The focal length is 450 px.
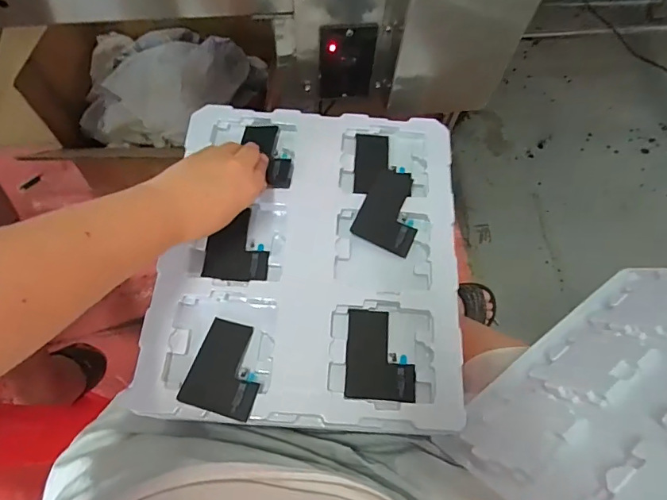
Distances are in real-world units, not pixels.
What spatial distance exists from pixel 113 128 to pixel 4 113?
30.39 inches

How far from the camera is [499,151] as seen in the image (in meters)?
1.220

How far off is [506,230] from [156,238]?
0.985 meters

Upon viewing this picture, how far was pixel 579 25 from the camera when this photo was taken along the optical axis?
1350 millimetres

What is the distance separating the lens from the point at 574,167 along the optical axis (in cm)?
121.0

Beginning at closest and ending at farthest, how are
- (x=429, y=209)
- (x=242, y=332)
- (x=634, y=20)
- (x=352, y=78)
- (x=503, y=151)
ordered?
(x=242, y=332)
(x=429, y=209)
(x=352, y=78)
(x=503, y=151)
(x=634, y=20)

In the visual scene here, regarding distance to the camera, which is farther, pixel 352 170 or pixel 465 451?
pixel 352 170

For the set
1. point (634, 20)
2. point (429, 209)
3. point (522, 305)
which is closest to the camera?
point (429, 209)

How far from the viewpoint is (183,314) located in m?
0.401

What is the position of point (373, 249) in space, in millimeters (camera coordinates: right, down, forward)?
(39, 0, 437)

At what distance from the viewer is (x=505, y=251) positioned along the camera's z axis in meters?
1.112

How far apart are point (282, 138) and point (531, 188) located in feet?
3.020

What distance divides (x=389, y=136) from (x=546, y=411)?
1.031 ft

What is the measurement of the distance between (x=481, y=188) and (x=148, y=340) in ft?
3.299

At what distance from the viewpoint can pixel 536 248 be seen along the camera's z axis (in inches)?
43.93

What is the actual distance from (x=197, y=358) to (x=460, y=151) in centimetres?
102.7

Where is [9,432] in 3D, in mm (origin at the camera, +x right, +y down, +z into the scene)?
(-463, 262, 638)

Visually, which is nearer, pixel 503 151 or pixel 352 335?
pixel 352 335

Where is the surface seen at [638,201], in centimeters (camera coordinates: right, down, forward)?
(81.2, -13.0, 118.6)

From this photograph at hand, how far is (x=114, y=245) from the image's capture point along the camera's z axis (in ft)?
0.950

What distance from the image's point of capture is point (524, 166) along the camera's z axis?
3.962 ft

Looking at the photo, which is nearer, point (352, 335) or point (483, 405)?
point (352, 335)

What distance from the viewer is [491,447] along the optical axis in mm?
406
